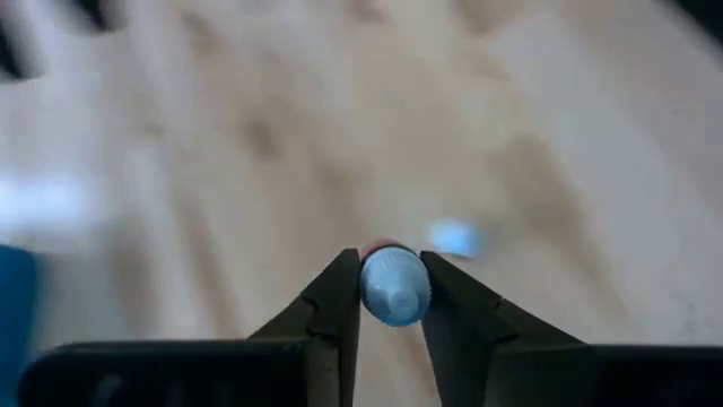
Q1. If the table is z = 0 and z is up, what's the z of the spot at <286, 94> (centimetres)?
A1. 0.0

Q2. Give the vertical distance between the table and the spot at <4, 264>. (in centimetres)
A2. 3.4

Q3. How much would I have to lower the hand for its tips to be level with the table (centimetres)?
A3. 11.3

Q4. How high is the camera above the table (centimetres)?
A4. 22.3

